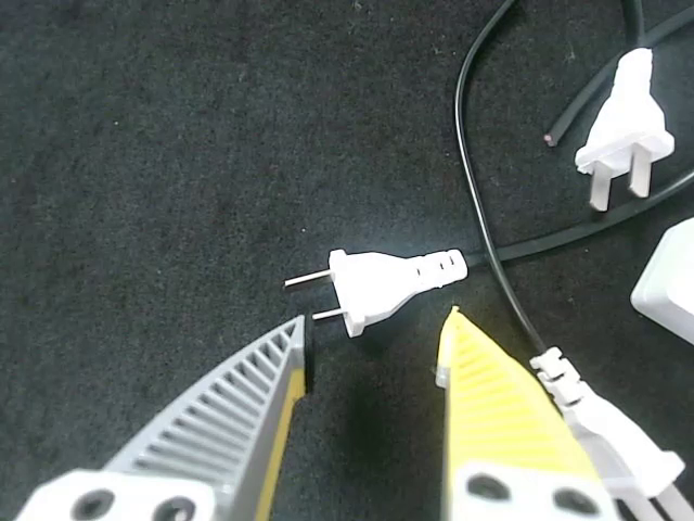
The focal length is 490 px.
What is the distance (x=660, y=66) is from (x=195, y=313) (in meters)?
0.169

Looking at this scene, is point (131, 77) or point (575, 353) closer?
point (575, 353)

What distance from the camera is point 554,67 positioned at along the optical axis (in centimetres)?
16.3

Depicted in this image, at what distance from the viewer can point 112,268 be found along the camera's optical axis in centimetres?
15.5

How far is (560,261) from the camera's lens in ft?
0.489

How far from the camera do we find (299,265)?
153mm

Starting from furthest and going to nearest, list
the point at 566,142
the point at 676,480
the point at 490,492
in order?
the point at 566,142
the point at 676,480
the point at 490,492

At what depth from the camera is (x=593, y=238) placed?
0.150 meters

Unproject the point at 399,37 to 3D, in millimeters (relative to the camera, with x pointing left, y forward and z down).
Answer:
(-22, 169, -74)

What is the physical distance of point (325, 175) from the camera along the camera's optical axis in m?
0.159

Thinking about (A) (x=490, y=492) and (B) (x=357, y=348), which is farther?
(B) (x=357, y=348)

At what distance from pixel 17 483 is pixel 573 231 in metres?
0.179

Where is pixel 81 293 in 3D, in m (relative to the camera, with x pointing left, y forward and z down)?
(0.079, 0.154, 0.012)

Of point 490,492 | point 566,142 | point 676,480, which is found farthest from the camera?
point 566,142

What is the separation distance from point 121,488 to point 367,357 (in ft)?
0.275

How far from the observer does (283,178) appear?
0.523ft

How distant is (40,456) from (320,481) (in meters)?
0.082

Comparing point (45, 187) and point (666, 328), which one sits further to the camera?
point (45, 187)

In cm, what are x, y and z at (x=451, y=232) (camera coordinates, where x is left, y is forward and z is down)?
(-3.6, 15.2, -0.7)

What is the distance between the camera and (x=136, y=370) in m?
0.148

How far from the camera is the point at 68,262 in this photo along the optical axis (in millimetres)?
157

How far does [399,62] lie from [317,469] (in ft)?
0.429
